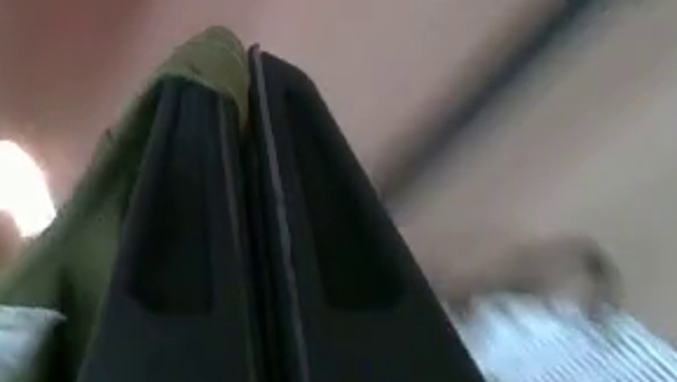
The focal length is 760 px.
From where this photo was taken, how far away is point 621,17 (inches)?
~21.0 inches

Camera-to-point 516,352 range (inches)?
~25.8 inches

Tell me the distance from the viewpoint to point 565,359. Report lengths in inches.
~25.4 inches

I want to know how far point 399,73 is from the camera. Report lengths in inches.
~23.0 inches

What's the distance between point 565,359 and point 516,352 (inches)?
~1.4 inches

